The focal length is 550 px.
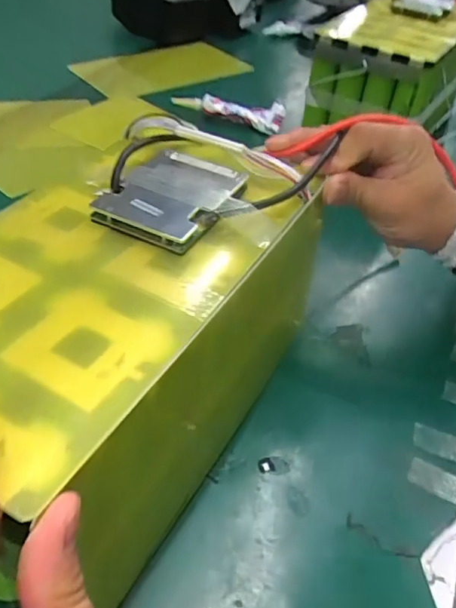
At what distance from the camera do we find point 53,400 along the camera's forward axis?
0.700 ft

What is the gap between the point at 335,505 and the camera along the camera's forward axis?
0.346 meters

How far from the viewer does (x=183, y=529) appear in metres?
0.324

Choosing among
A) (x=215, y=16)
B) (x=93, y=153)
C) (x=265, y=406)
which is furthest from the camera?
(x=215, y=16)

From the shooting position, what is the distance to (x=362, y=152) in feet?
1.192

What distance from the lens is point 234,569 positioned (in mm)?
313

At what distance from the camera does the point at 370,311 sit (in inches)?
19.43

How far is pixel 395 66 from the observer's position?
59.4 centimetres

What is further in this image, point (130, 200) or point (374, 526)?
point (374, 526)

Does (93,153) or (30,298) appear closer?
(30,298)

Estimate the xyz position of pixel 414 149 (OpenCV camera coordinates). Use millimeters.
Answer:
(125, -104, 371)

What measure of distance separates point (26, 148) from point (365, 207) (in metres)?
0.445

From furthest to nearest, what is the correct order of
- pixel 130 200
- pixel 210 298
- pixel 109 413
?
pixel 130 200 > pixel 210 298 > pixel 109 413

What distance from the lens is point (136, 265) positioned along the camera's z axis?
28.1cm

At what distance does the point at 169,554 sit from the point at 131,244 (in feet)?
0.578

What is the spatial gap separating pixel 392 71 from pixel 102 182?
41.4cm

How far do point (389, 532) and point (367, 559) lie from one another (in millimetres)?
25

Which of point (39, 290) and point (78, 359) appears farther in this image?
point (39, 290)

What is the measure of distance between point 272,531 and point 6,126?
57.0 centimetres

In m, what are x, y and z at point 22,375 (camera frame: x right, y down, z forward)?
(-0.084, 0.029, 0.221)

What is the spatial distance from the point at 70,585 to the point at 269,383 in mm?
247

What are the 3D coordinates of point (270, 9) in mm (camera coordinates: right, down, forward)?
(90, -619, 1138)

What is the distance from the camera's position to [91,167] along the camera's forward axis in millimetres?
351
